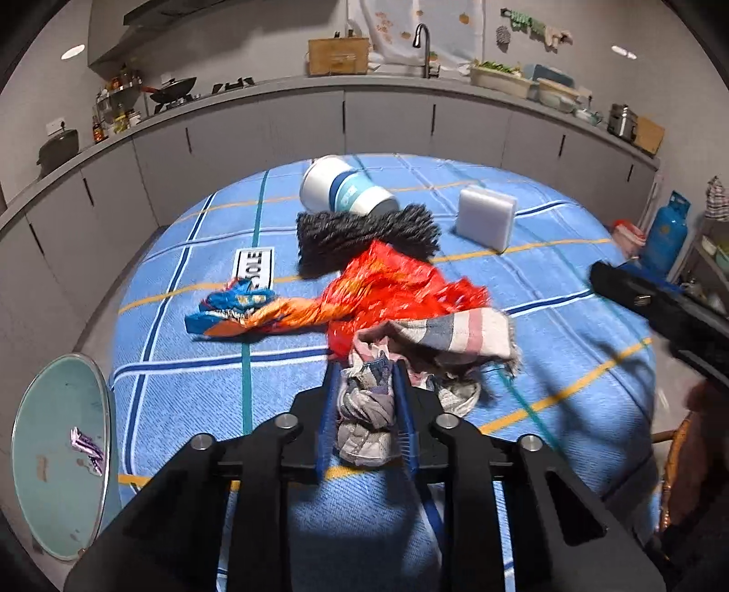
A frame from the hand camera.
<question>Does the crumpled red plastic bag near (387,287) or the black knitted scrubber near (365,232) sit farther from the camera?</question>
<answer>the black knitted scrubber</answer>
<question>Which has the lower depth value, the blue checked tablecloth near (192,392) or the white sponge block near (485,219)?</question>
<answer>Pretty sure it's the blue checked tablecloth.</answer>
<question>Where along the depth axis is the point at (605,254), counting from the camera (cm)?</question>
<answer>Its depth is about 25.6 centimetres.</answer>
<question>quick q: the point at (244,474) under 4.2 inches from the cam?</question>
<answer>Yes.</answer>
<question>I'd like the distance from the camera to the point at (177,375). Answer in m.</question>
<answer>Somewhere near 0.144 metres.</answer>
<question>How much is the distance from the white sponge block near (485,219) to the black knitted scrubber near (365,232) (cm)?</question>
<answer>About 12.9 centimetres.</answer>
